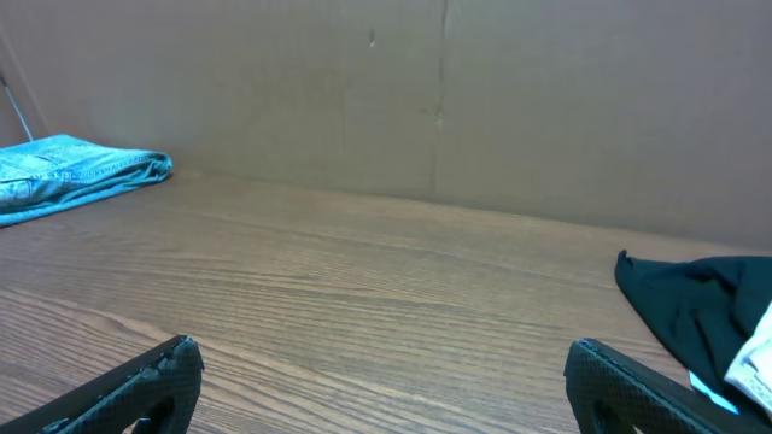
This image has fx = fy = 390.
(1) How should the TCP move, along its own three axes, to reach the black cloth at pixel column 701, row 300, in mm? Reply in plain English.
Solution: You'd move 322 mm to the right, 171 mm down and 253 mm forward.
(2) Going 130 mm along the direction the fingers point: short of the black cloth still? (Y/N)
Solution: Y
